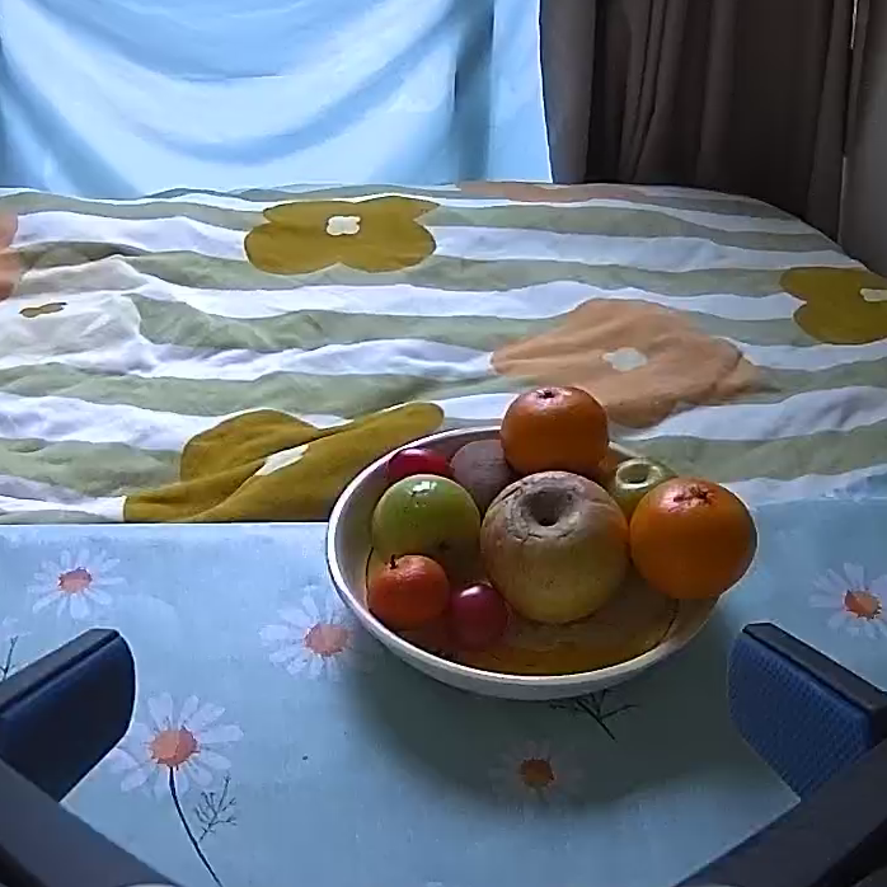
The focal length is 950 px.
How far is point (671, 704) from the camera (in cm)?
42.1
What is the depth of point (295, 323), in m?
1.103
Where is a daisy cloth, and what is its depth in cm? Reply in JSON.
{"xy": [240, 759], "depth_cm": 39.3}
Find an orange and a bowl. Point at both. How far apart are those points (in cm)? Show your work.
Orange: at (557, 431), depth ≈ 49.1 cm
Bowl: at (375, 600), depth ≈ 42.9 cm
Gap across the image ≈ 11.9 cm
Depth gap = 49.1 − 42.9 = 6.2 cm
Straight-line distance = √(gap across the image² + depth gap²) = √(11.9² + 6.2²) = 13.4 cm
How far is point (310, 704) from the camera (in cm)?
42.1
